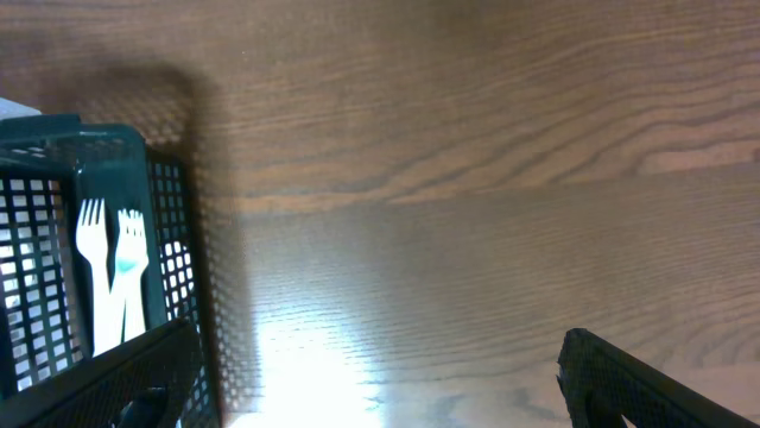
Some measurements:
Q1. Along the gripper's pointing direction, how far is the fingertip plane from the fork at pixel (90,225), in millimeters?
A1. approximately 226 millimeters

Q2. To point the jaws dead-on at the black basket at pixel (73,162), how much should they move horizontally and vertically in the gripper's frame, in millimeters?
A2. 258 millimeters left; 24 millimeters down

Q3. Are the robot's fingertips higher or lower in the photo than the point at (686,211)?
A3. lower

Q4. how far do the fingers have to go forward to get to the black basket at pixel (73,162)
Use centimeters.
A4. approximately 23.6 centimeters

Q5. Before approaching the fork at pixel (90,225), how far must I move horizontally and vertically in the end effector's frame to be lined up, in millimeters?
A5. 252 millimeters left; 78 millimeters down

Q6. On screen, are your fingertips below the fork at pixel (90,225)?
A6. yes

